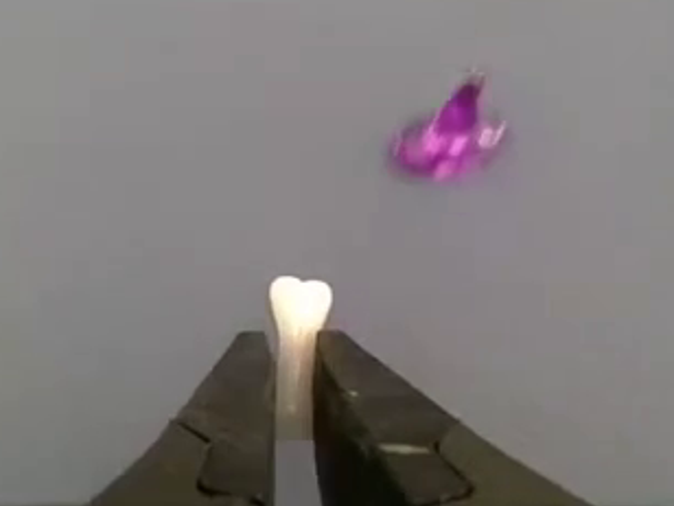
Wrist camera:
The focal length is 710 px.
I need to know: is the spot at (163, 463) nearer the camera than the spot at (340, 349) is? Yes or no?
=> yes
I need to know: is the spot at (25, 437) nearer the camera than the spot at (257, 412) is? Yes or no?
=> no
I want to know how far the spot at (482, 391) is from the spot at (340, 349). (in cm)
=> 4.6 cm
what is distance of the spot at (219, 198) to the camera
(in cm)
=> 14.6 cm
